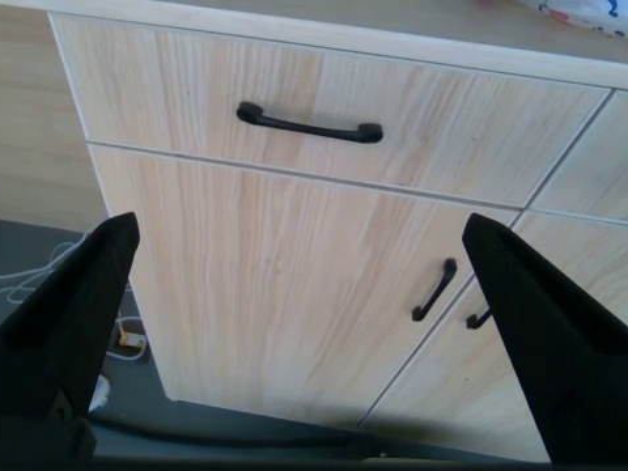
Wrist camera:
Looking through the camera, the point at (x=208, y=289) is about 595 millimeters away.
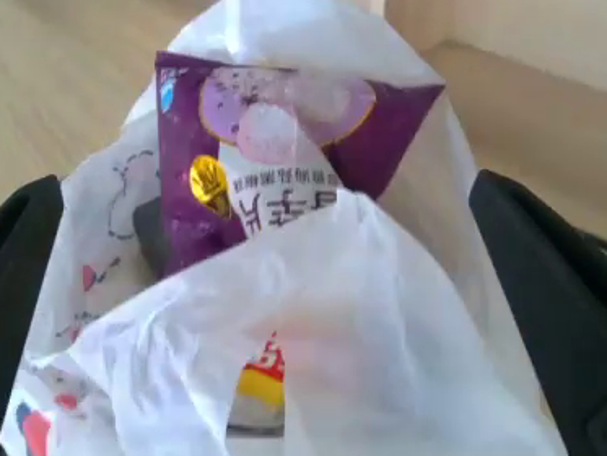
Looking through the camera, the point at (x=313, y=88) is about 215 millimeters away.
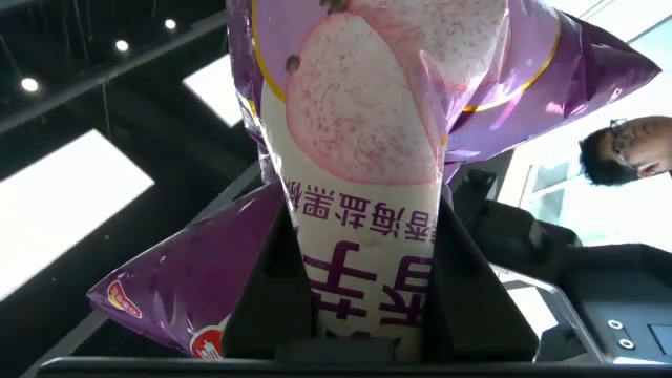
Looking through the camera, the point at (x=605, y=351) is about 255 millimeters away.
